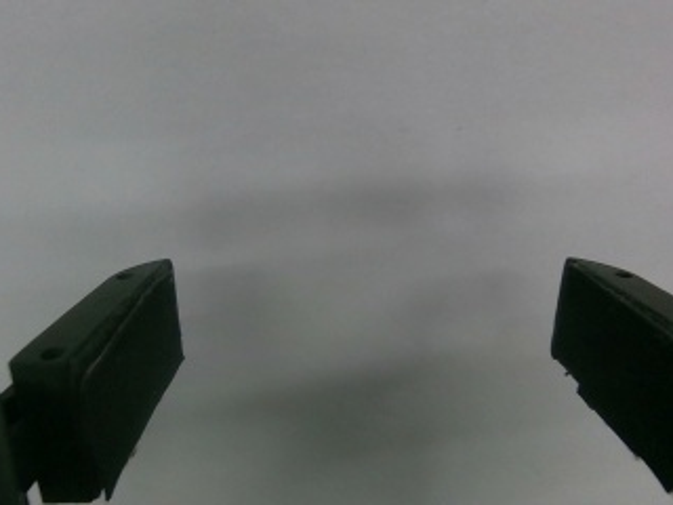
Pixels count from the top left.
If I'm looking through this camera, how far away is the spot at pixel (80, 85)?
Looks like 12.7 cm.
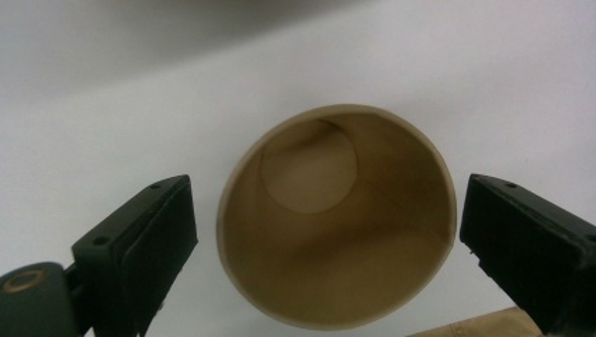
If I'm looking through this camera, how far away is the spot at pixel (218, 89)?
Looks like 15.3 cm.
